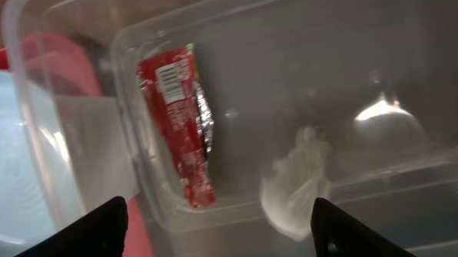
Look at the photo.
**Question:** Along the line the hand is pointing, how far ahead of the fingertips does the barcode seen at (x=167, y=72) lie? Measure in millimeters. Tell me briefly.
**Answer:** About 137 mm.

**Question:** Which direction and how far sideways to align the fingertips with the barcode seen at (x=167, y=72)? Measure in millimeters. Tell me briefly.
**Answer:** Maybe 44 mm to the left.

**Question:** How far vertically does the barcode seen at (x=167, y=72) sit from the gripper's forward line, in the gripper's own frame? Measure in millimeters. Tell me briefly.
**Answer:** Go 18 mm up.

